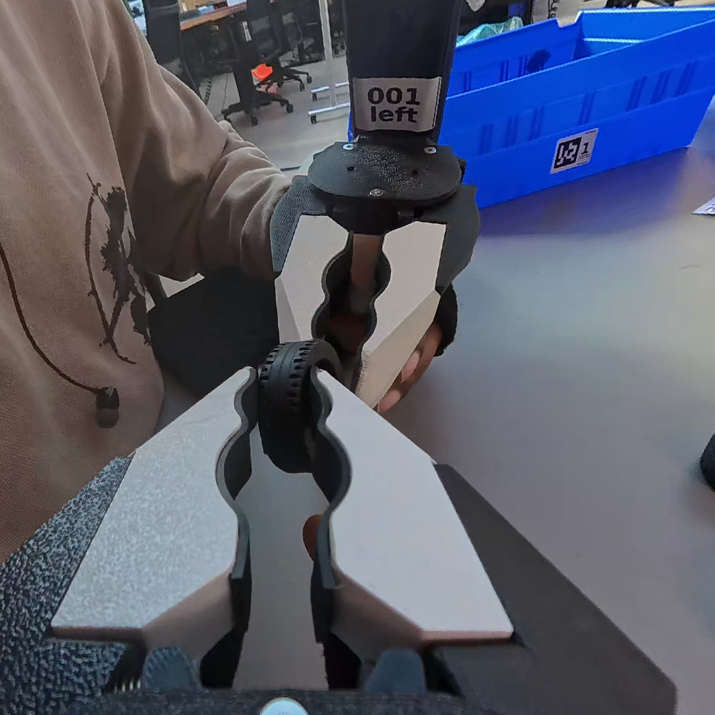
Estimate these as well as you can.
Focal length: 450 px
> Camera distance of the spot at pixel (562, 33)? Answer in a sentence.
The camera is separated from the spot at pixel (562, 33) by 61.9 cm.
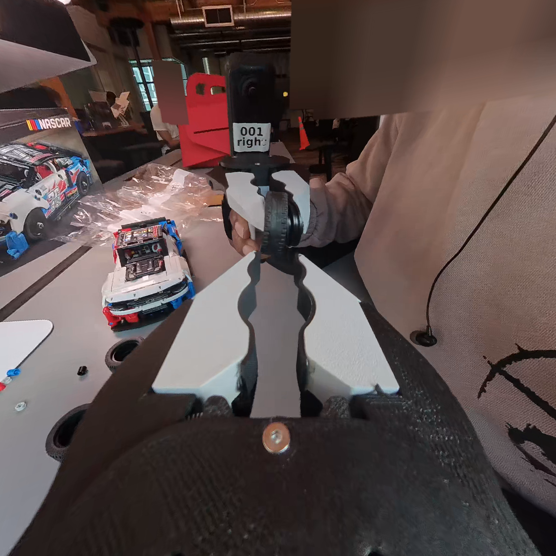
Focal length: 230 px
> Camera distance of the spot at pixel (79, 110)? Answer in a sentence.
The camera is separated from the spot at pixel (79, 110) by 275.5 cm.
